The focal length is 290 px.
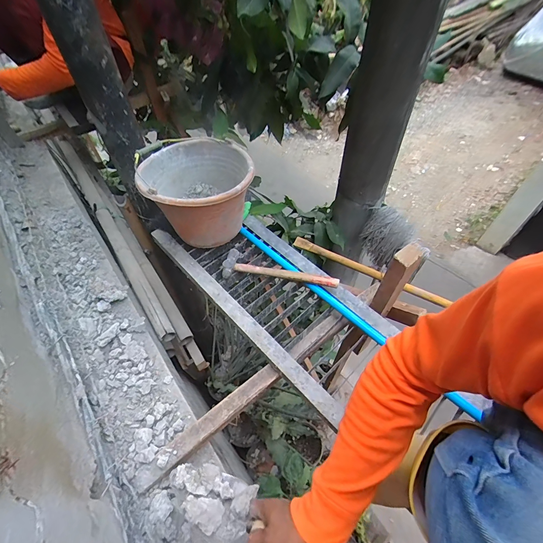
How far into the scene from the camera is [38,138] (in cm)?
131.9

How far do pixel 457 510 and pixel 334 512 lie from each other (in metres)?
0.241

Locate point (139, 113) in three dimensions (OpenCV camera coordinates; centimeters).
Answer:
(-96.6, -115.9, 215.0)

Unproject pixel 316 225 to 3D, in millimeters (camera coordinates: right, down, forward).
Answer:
(264, -267, 1713)

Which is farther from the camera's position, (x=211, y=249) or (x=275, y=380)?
(x=211, y=249)

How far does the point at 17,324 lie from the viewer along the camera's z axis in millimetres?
618

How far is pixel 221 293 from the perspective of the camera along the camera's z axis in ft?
2.442

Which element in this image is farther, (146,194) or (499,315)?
(146,194)

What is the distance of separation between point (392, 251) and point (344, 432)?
1.167 metres

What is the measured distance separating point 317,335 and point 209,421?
0.309m

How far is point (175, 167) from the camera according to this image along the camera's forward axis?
0.813 metres

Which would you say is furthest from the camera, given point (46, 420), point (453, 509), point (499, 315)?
point (46, 420)

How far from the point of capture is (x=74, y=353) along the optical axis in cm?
66.5

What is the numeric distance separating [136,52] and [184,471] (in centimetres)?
171.0

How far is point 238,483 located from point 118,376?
1.209 ft

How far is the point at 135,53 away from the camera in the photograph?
4.555 ft

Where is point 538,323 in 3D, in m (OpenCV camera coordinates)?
(0.174, 0.034, 0.191)

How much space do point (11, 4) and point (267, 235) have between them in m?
1.075

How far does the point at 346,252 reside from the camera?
66.67 inches

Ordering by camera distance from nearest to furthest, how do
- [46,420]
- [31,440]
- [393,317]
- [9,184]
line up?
[31,440] < [46,420] < [393,317] < [9,184]

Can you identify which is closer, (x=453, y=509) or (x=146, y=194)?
(x=453, y=509)

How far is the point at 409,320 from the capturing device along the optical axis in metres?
0.786

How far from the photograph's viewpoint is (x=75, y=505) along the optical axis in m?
0.408
